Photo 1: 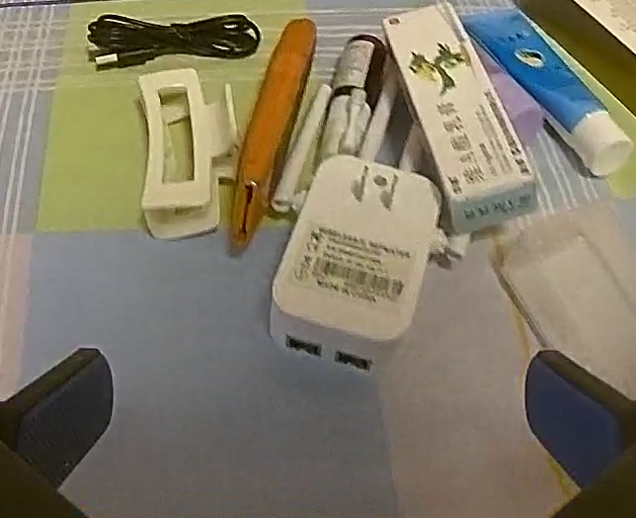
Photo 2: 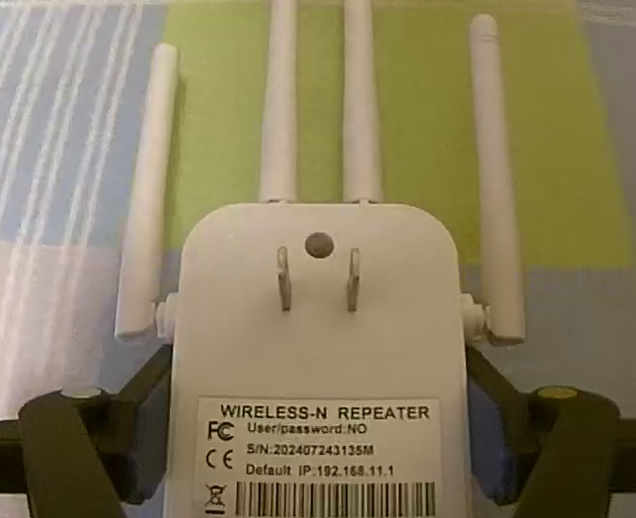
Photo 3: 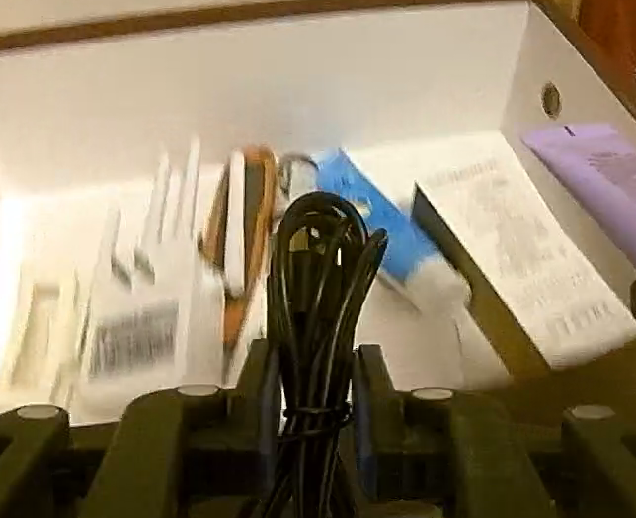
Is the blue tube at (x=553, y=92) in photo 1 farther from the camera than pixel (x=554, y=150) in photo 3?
yes

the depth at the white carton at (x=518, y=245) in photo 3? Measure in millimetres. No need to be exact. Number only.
378

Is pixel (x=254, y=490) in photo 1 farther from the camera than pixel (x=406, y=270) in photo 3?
no

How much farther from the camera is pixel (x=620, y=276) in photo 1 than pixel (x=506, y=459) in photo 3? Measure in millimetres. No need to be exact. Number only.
260

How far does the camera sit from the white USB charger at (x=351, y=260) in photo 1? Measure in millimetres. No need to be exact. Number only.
299

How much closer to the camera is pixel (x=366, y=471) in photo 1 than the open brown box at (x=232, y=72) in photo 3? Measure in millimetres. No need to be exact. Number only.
115

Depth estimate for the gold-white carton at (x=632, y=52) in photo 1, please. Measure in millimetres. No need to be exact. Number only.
386

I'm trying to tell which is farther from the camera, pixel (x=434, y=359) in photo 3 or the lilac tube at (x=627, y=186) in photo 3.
pixel (x=434, y=359) in photo 3

